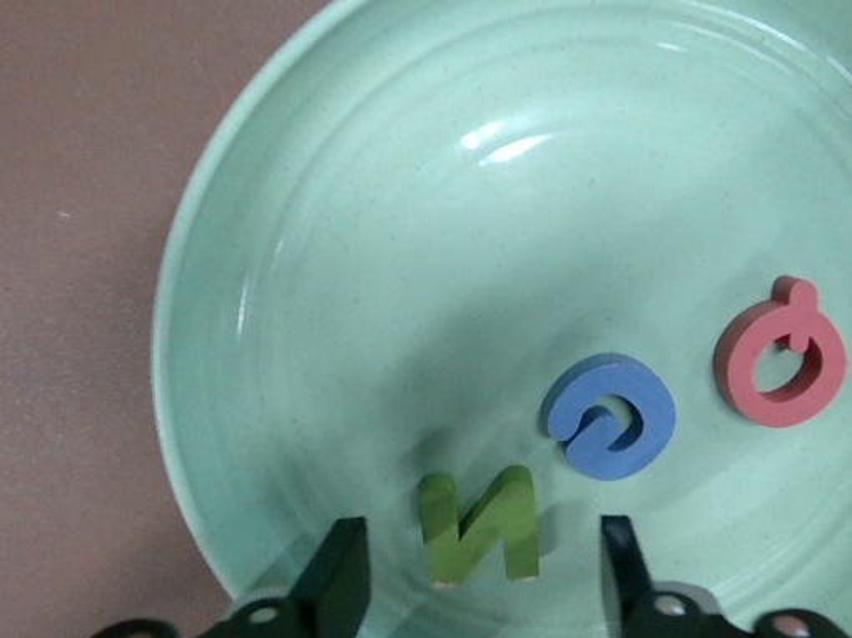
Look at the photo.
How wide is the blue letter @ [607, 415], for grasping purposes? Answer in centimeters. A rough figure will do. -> About 3 centimeters.
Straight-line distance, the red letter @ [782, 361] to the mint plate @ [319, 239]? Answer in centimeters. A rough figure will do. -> About 12 centimeters.
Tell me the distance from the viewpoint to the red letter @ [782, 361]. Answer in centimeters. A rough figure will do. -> About 17 centimeters.
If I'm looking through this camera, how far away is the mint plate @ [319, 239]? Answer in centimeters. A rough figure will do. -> About 15 centimeters.
